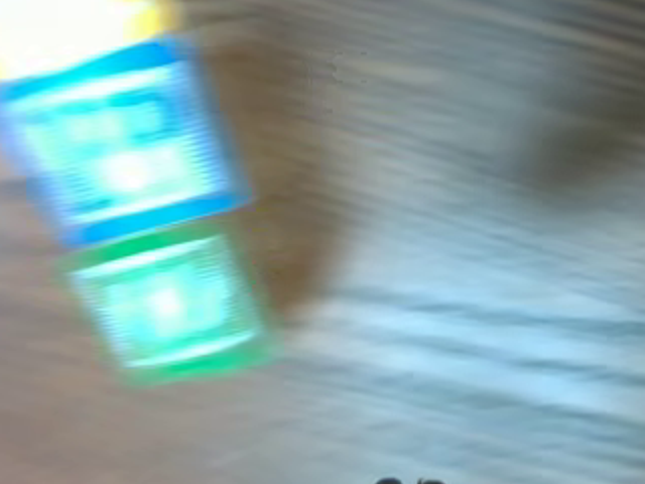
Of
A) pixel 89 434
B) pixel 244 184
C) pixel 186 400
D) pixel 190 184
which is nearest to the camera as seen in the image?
pixel 190 184

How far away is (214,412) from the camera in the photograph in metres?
0.175

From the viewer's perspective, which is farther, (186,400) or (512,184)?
(186,400)

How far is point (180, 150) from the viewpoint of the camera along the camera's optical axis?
0.111 m

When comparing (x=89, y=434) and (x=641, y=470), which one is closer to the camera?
(x=641, y=470)

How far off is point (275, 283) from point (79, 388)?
0.079 m

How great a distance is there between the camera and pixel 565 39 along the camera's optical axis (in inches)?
4.05

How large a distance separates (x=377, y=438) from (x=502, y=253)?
2.38 inches

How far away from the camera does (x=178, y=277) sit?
0.121 metres

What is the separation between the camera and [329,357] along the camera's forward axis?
0.151 meters

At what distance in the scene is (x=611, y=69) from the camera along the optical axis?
0.102 m

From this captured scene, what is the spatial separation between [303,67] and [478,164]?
3.7 centimetres

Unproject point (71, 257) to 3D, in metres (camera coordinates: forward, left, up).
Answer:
(0.170, 0.061, -0.004)

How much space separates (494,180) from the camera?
117mm

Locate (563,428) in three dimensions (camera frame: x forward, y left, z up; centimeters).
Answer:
(13.4, -5.2, -4.0)

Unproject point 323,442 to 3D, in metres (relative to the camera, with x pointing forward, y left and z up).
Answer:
(0.164, -0.001, -0.051)

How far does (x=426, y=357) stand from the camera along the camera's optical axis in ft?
0.461

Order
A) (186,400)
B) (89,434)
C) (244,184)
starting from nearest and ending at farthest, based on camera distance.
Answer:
(244,184) < (186,400) < (89,434)

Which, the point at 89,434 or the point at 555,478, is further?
the point at 89,434

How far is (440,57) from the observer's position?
0.112 metres

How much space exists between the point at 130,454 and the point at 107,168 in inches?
4.53

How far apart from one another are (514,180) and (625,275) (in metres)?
0.027

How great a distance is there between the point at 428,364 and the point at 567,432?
3.4cm
